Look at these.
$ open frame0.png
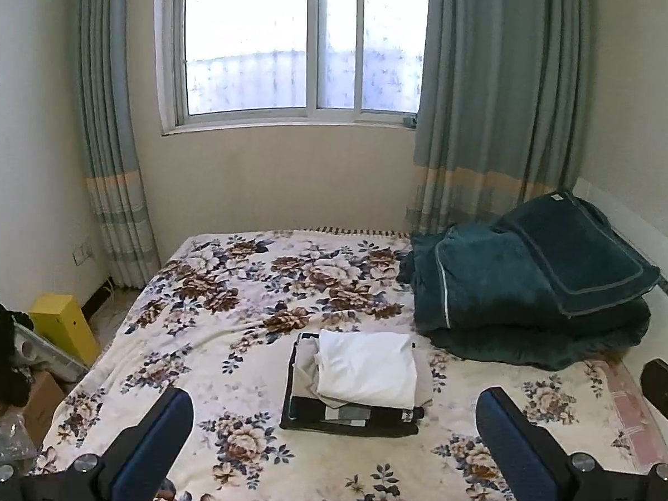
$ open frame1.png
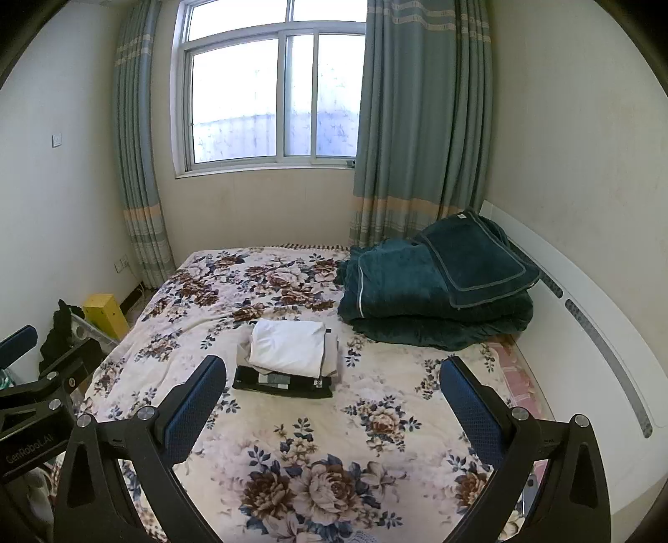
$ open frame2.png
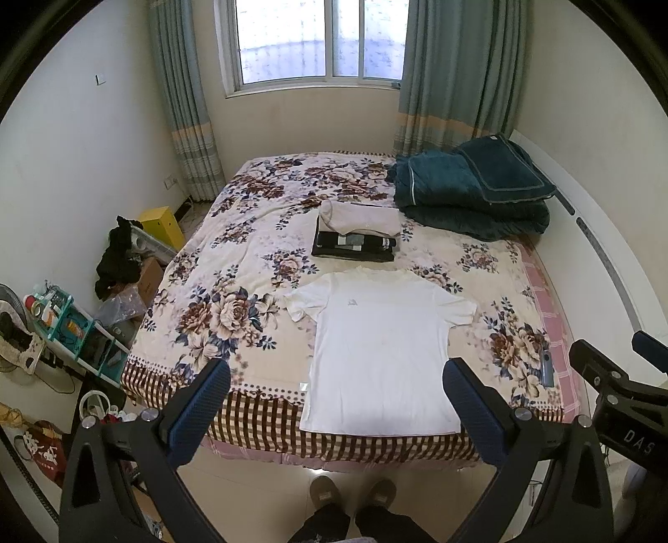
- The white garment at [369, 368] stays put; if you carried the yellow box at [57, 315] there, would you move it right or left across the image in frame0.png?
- right
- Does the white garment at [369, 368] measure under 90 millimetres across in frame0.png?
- no
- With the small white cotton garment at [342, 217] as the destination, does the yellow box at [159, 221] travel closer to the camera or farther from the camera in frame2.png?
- closer
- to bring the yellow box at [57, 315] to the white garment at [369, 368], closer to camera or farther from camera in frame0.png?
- closer
